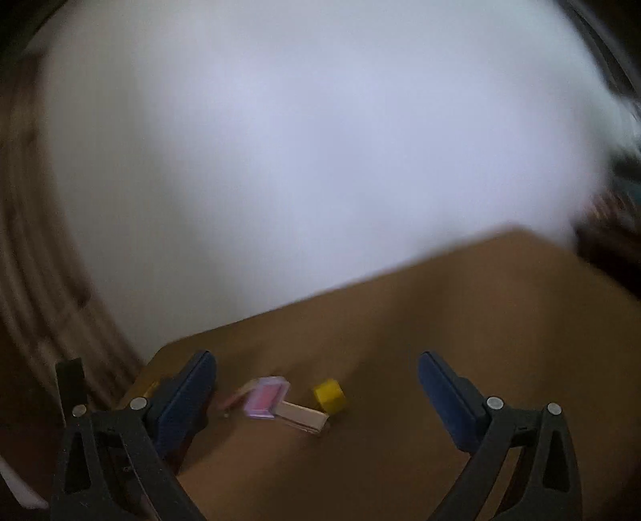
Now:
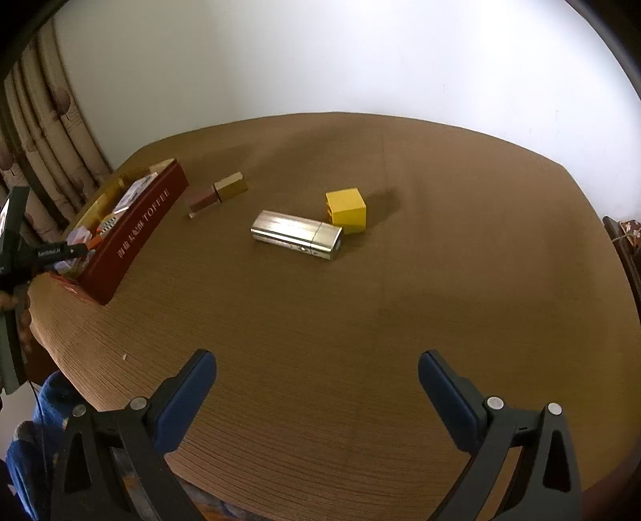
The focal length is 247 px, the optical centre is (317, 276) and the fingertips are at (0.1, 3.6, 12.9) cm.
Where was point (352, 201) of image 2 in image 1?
[333, 392]
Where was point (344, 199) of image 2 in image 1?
[327, 391]
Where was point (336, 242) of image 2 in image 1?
[325, 423]
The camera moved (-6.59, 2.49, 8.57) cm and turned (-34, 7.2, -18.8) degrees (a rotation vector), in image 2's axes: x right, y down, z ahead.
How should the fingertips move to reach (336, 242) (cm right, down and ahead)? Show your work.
Match in image 1: (325, 423)
Lens distortion: large, but it has little effect on this depth
Corrected for the turn = (325, 423) rotated by (34, -7.2, 18.8) degrees = (275, 255)
Disparity in x = 275 - 336 = -61 px
Pixels from centre = 275 - 317 = -42 px
Depth = (focal length * move right - pixels from centre * move ahead) / disparity = (247 * (-6.59) - (-42) * 8.57) / (-61) = (-1627.73 - (-359.94)) / (-61) = -1267.79 / (-61) = 20.8 cm
Right of the camera = (x - centre x) * depth / focal length = (336 - 317) * 20.8 / 247 = 1.6 cm
Down from the camera = (y - centre y) * depth / focal length = (242 - 276) * 20.8 / 247 = -2.9 cm
Offset = (right, down, depth) - fingertips = (1.6, -2.9, 20.8) - (0.1, 3.6, 12.9) = (1.5, -6.5, 7.9) cm
Between the fingers? no
